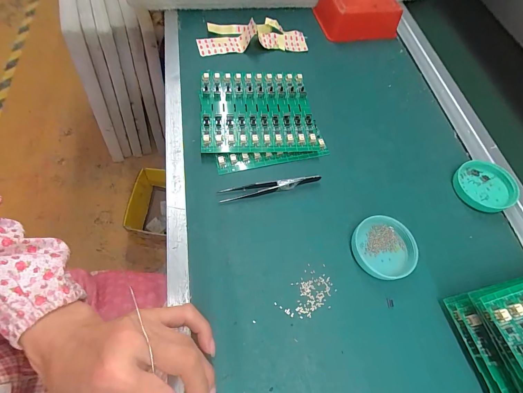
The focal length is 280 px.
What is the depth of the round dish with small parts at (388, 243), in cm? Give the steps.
Opposite edges: (351, 248), (418, 248)
Physical span: about 7.1 cm
Span in pixels = 418 - 351 = 67 px
Depth = focal length * physical span / span in pixels = 280 * 7.1 / 67 = 29.7 cm
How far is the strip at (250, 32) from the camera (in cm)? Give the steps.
Opposite edges: (196, 39), (303, 34)
Physical span: about 16.9 cm
Span in pixels = sqrt((303 - 196)^2 + (39 - 34)^2) = 107 px
Depth = focal length * physical span / span in pixels = 280 * 16.9 / 107 = 44.2 cm
